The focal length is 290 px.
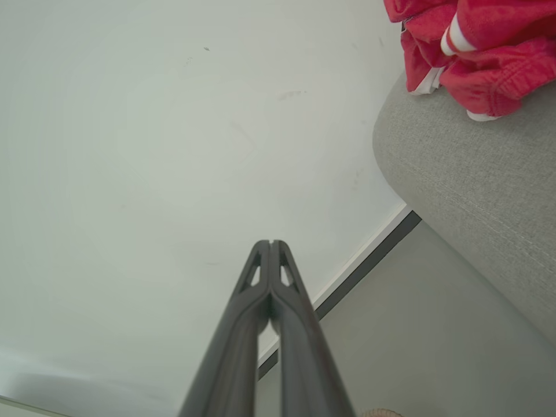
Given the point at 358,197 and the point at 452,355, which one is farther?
the point at 358,197

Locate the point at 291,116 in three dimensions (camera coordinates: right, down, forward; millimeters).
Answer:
(24, -162, 499)

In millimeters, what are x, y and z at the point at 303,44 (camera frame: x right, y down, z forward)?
(40, -263, 450)

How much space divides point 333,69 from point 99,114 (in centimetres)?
38.3

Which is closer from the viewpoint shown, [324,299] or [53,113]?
[53,113]

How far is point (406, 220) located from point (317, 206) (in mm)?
220

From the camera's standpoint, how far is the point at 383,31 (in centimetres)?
47.9

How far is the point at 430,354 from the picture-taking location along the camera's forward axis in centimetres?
52.3

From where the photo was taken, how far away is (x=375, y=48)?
491mm

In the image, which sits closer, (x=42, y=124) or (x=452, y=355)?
(x=42, y=124)

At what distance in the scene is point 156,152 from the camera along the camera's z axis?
45.6 cm

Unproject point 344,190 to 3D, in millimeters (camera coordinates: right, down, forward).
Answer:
(146, -38, 624)

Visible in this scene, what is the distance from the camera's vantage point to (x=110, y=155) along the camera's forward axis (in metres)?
0.441

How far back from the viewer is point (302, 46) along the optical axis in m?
0.450

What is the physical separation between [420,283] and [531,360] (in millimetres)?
235

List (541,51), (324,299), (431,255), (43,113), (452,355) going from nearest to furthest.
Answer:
1. (541,51)
2. (43,113)
3. (452,355)
4. (431,255)
5. (324,299)

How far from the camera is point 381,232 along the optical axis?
0.688 m

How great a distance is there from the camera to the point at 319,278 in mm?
743

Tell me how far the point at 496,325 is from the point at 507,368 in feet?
0.209

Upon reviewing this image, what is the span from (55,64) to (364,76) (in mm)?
483

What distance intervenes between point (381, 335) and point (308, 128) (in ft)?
1.582

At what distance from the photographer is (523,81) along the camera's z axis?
0.493ft

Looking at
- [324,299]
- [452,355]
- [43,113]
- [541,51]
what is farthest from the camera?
[324,299]
